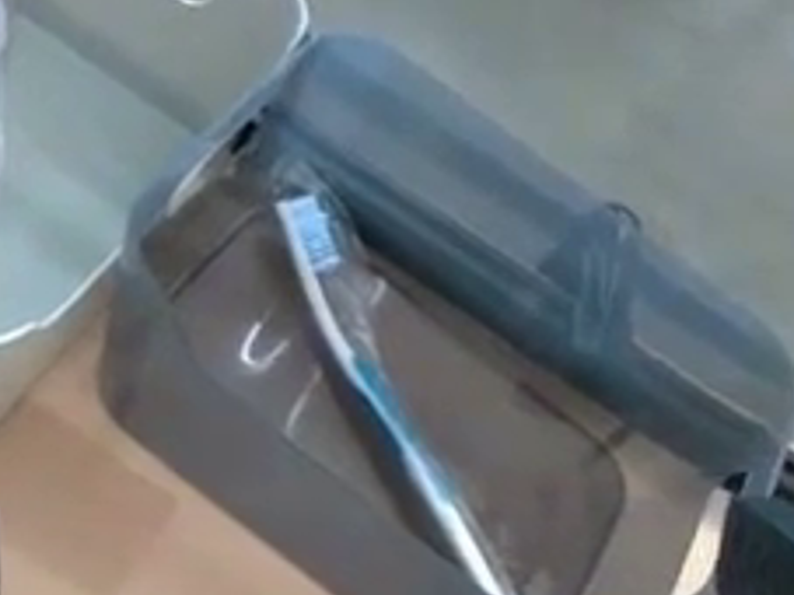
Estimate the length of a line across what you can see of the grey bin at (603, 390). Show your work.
Physical size ≈ 15.9 cm
Opposite edges: (309, 571), (597, 202)
Apparent size = √((597 − 309)² + (571 − 202)²) = 468 px
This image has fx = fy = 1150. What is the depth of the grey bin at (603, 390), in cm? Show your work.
Distance = focal length × physical size ÷ apparent size = 1150 × 15.9 ÷ 468 = 39.1 cm
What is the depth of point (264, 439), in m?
0.321
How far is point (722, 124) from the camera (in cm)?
218.8
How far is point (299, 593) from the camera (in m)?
0.355
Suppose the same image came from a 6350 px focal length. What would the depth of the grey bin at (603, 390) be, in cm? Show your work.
Distance = focal length × physical size ÷ apparent size = 6350 × 15.9 ÷ 468 = 215.7 cm
